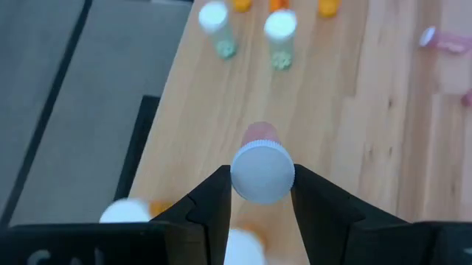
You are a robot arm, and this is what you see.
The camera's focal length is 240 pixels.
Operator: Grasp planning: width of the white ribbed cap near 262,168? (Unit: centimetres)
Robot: About 2.5 centimetres, judging by the image.
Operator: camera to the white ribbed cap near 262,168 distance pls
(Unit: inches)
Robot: The camera is 3.7 inches from the white ribbed cap near 262,168.
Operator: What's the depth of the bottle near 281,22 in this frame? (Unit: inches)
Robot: Its depth is about 7.9 inches.
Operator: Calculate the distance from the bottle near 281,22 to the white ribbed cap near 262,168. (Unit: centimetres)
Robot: 15.5 centimetres or so.
